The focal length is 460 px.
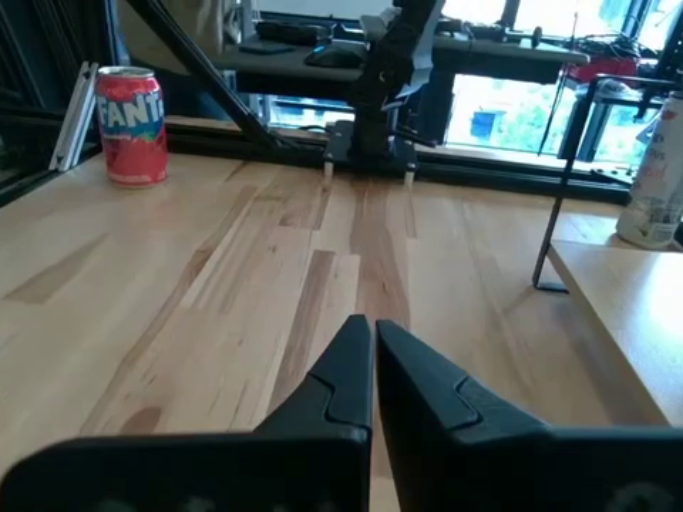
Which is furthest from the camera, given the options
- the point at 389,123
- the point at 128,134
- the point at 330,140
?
the point at 330,140

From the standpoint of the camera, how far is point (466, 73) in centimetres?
96.4

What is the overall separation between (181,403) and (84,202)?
0.309 meters

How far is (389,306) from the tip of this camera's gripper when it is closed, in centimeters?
26.5

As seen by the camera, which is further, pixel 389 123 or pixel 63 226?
pixel 389 123

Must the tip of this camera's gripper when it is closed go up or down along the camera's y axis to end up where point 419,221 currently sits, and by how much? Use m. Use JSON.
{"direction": "up", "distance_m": 0.058}

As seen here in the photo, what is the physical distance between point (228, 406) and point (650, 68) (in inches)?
101.99

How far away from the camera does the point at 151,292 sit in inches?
14.04

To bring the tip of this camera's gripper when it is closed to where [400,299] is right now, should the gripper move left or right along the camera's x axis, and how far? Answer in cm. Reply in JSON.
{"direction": "right", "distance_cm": 3.9}

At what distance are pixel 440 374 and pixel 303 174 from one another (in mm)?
554

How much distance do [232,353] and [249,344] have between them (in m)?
0.014

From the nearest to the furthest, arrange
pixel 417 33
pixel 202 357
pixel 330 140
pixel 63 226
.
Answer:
pixel 202 357 < pixel 63 226 < pixel 417 33 < pixel 330 140

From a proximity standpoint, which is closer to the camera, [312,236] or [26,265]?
[26,265]

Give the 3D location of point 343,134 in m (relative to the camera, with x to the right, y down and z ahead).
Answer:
(0.003, -0.181, 0.688)

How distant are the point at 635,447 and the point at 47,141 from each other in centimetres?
75.3

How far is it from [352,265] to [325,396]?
35.5 cm

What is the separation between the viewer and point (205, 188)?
542 millimetres

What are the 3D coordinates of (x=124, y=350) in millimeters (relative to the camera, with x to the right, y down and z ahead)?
(-143, 62, 301)

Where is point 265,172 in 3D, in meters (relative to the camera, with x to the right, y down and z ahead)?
(-0.099, -0.109, 0.602)

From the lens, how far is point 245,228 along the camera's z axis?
46.2cm

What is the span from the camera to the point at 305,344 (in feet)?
1.055

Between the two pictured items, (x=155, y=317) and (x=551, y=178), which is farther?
(x=551, y=178)

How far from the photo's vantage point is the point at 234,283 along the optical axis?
37.9 centimetres

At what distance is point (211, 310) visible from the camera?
0.344 metres

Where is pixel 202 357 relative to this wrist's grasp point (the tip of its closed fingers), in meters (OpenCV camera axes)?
(-0.101, 0.048, 0.192)

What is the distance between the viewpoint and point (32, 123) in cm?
62.6

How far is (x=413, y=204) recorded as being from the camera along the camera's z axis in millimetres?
557
